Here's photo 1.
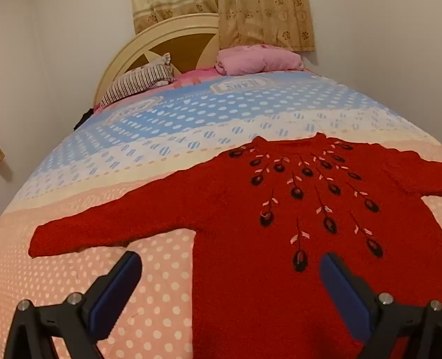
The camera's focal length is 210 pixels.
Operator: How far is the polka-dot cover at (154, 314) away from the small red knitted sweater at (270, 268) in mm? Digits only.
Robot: 136
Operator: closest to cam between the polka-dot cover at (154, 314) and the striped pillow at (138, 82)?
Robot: polka-dot cover
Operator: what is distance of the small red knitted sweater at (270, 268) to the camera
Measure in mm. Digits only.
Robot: 208
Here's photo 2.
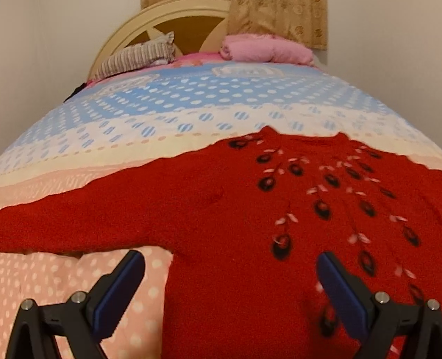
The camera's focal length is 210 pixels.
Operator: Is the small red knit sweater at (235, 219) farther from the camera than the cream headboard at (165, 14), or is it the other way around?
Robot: cream headboard
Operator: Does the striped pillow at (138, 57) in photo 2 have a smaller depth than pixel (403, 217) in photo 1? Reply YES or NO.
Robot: NO
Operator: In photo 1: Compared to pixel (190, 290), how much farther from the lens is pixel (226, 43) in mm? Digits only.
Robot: 1184
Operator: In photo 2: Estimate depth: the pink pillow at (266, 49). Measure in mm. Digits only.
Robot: 998
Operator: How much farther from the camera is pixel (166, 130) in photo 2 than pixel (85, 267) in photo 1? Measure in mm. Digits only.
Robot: 123
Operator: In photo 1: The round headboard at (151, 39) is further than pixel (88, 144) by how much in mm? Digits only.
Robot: 644
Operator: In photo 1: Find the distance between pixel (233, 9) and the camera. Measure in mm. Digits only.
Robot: 1218
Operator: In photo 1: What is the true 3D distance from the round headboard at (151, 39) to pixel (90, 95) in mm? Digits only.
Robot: 734
